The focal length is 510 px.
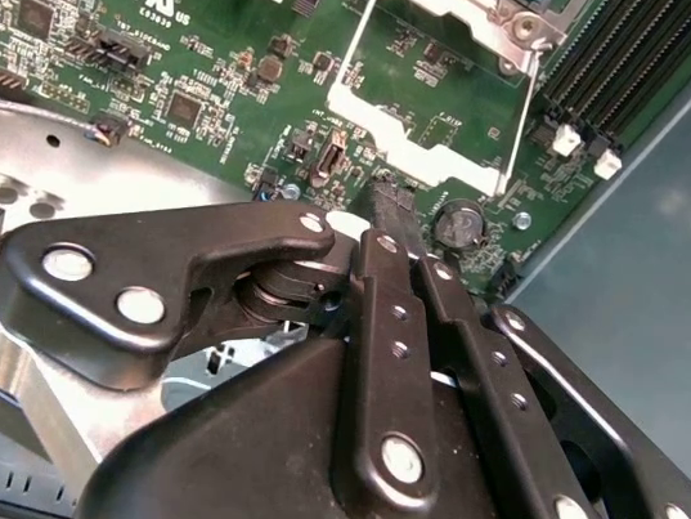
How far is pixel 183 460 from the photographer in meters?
0.056

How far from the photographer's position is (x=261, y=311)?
0.371 ft

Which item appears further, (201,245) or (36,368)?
(201,245)

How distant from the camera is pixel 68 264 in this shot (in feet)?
0.231

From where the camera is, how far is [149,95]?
192 mm

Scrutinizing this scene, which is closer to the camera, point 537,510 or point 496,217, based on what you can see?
point 537,510

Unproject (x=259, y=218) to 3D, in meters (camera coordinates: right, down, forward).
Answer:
(-0.018, -0.009, 0.106)

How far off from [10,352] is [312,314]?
0.059m

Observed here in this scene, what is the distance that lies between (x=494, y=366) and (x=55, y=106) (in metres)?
0.191

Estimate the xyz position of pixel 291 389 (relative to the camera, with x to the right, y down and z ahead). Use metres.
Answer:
(-0.008, 0.018, 0.073)

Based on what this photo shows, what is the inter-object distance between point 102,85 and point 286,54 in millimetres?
72

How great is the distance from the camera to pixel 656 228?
0.179 m

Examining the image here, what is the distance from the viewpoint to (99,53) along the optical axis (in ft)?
0.594

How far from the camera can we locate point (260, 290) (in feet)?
0.362

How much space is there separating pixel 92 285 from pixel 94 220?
1.6 centimetres

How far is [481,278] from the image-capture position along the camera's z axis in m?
0.242

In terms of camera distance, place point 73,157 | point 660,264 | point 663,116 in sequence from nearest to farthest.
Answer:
1. point 660,264
2. point 663,116
3. point 73,157

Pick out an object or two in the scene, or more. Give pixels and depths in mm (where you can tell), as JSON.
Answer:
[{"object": "cpu cover", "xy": [416, 147]}, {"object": "coin battery", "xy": [460, 224], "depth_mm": 218}]
